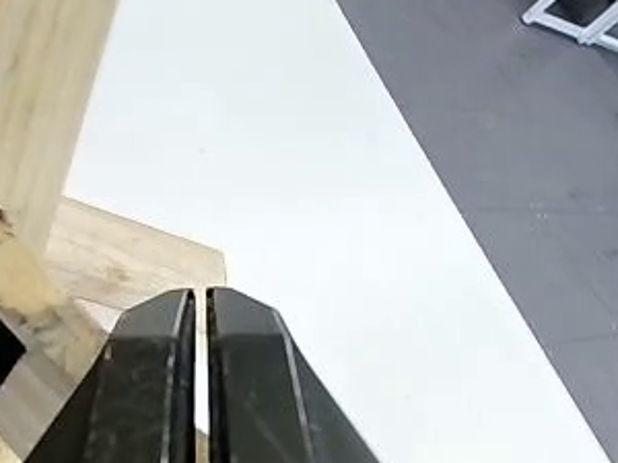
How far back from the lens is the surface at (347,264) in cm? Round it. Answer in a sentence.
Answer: The z-distance from the camera to the surface at (347,264) is 35 centimetres.
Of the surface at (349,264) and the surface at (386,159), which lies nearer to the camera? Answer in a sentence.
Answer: Looking at the surface at (349,264) and the surface at (386,159), the camera sits closer to the surface at (349,264).
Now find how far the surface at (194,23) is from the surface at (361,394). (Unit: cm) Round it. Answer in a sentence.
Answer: The real-world distance between the surface at (361,394) and the surface at (194,23) is approximately 25 centimetres.
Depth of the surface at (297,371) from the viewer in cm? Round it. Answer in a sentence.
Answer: The surface at (297,371) has a depth from the camera of 7 centimetres.
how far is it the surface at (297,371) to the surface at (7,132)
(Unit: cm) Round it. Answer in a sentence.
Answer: A string stretched from the surface at (297,371) to the surface at (7,132) would measure 5 centimetres.
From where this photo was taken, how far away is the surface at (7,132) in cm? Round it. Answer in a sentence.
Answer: In this image, the depth of the surface at (7,132) is roughly 8 centimetres.
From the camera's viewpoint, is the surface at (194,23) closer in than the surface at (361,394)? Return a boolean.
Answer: False
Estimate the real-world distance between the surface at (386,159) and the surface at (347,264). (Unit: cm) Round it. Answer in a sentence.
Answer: Measured point to point, the surface at (386,159) and the surface at (347,264) are 11 centimetres apart.
